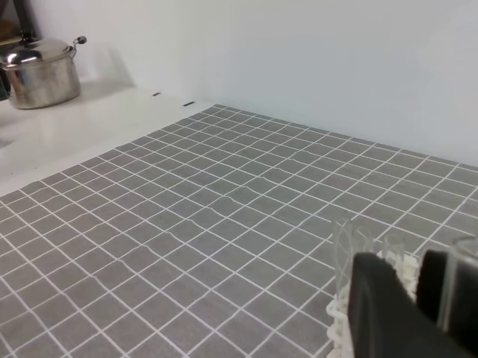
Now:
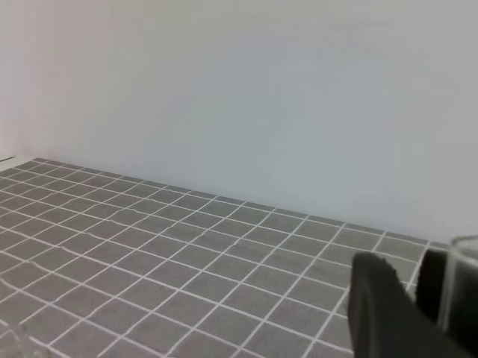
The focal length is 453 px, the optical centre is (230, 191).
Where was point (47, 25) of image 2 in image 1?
out of view
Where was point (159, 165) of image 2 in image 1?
[323, 115]
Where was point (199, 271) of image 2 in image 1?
[370, 201]
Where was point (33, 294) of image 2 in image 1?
[254, 208]
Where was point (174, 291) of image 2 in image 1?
[354, 214]
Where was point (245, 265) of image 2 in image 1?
[407, 199]
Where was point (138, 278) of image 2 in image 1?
[325, 203]
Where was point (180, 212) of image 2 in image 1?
[345, 155]
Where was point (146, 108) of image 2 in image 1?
[318, 68]
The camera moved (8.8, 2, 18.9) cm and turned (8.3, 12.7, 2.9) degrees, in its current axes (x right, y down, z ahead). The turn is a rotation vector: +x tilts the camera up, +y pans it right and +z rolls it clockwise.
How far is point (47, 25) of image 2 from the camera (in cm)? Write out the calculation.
In image 1: out of view, so can't triangulate
Estimated depth ≈ 73.0 cm
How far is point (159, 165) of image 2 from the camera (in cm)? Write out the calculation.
In image 1: (323, 115)
Lens distortion: small
With the camera's turn undone = (323, 115) rotated by (-8.3, -12.7, -2.9) degrees = (218, 180)
Parallax in x = 218 - 159 = 59 px
Pixels from centre = 218 - 230 = -12 px
Depth = (focal length · move right - pixels from centre · move ahead) / parallax = (453 · 8.8 - (-12) · 18.9) / 59 = (3986.4 - (-226.8)) / 59 = 4213.2 / 59 = 71.4 cm
